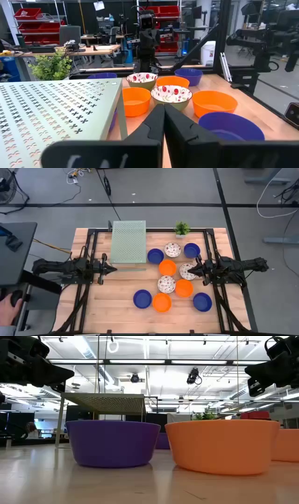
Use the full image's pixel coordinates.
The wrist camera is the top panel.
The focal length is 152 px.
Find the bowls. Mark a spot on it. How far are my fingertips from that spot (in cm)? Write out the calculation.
Where the fingertips would meet: pixel (164, 112), depth ≈ 11.0 cm
Bowls: pixel (171, 94), depth ≈ 48.3 cm
Forward = object depth - fingertip depth = 48.3 - 11.0 = 37.3 cm
Right of the fingertips ≈ 5.8 cm
Down from the fingertips ≈ 0.8 cm
Straight-line distance = sqrt(forward^2 + right^2 + down^2) = sqrt(37.3^2 + 5.8^2 + 0.8^2) = 37.8 cm
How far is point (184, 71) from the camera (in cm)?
70.0
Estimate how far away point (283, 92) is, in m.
2.473
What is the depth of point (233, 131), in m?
0.340
